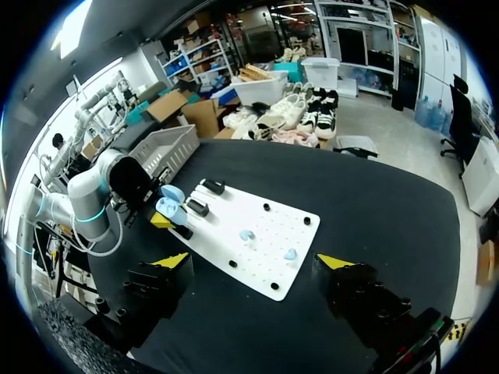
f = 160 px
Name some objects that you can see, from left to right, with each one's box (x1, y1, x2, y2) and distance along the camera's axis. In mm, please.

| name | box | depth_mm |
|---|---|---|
| gray plastic crate | [130, 125, 200, 183] | 622 |
| cardboard box | [146, 90, 187, 122] | 1143 |
| white perforated board | [170, 184, 320, 301] | 271 |
| cardboard box | [182, 100, 219, 138] | 1473 |
| black rubber peg | [187, 199, 210, 217] | 321 |
| black rubber peg | [203, 179, 225, 196] | 347 |
| white plastic bin | [231, 71, 288, 105] | 1009 |
| black sneaker | [296, 99, 321, 133] | 771 |
| white plastic bin | [301, 57, 340, 90] | 921 |
| black sneaker | [314, 104, 336, 139] | 713 |

